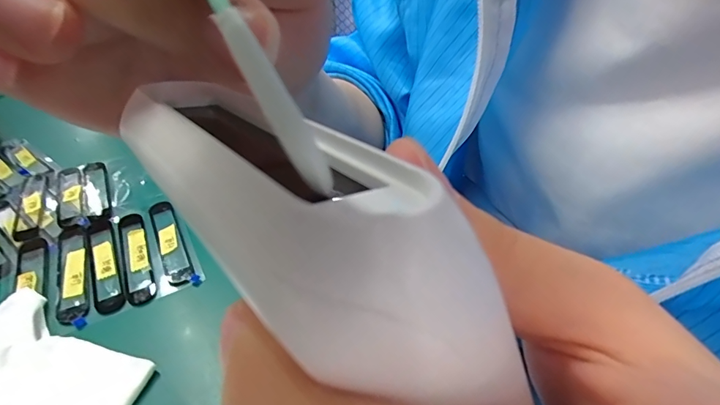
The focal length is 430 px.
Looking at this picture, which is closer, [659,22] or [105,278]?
[659,22]

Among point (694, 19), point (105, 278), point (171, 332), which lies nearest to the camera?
point (694, 19)

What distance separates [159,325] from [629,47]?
0.251 m

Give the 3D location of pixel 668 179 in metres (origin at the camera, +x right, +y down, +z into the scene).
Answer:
(0.115, -0.009, 0.161)

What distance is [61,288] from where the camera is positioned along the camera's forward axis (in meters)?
0.245

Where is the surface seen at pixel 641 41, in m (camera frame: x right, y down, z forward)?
(0.101, -0.058, 0.155)

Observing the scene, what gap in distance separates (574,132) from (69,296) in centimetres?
27.4

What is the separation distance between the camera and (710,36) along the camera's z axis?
139 mm

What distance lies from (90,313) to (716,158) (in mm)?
292

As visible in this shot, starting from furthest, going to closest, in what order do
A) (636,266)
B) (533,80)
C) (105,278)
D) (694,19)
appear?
(105,278) → (533,80) → (636,266) → (694,19)

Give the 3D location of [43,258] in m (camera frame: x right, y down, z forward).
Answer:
(-0.195, 0.034, 0.264)

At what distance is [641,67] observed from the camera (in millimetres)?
158

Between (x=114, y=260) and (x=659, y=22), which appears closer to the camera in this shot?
(x=659, y=22)

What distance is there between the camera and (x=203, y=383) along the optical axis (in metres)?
0.204

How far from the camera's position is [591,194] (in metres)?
0.184

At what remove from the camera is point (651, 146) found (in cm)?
16.3

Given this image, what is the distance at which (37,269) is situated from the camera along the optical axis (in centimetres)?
25.8

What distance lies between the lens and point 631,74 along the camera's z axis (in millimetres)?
162

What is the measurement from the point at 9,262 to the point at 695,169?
35.3 cm

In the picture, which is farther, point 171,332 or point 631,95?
point 171,332

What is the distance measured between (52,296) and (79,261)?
2.6 centimetres

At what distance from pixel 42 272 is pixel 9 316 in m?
0.035

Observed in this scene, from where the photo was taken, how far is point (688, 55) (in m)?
0.146
